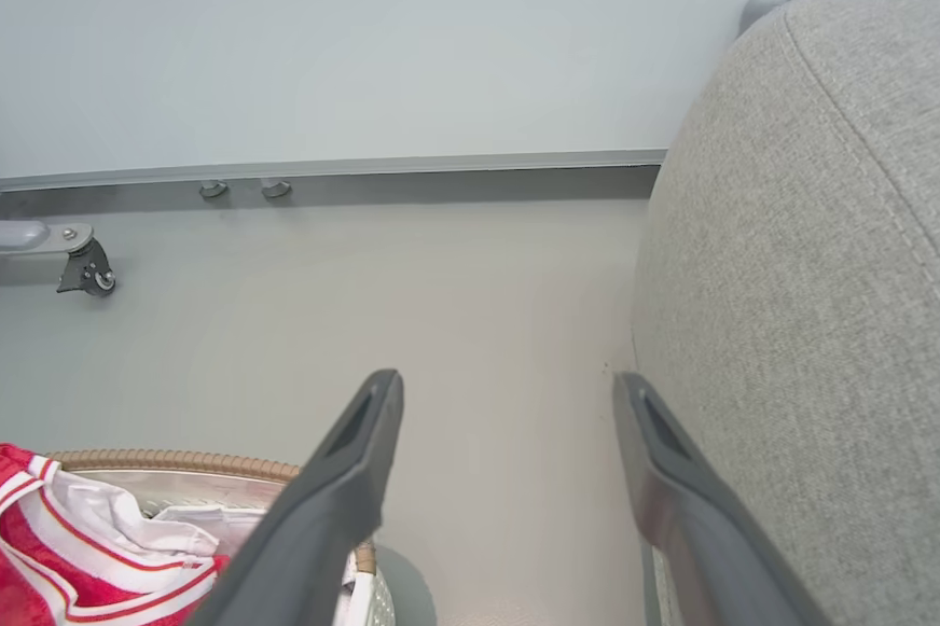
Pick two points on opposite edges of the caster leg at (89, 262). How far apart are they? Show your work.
Physical size ~ 6.1 cm
Opposite edges: (86, 292), (92, 239)
Apparent size = sqrt((92 - 86)**2 + (292 - 239)**2) = 53 px
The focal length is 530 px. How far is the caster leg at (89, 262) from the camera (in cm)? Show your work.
Distance from the camera = focal length * physical size / apparent size = 530 * 6.1 / 53 = 61.0 cm
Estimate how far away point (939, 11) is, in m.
0.18
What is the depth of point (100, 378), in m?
0.56
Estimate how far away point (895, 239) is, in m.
0.14
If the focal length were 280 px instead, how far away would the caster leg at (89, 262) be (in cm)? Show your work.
Distance from the camera = focal length * physical size / apparent size = 280 * 6.1 / 53 = 32.2 cm
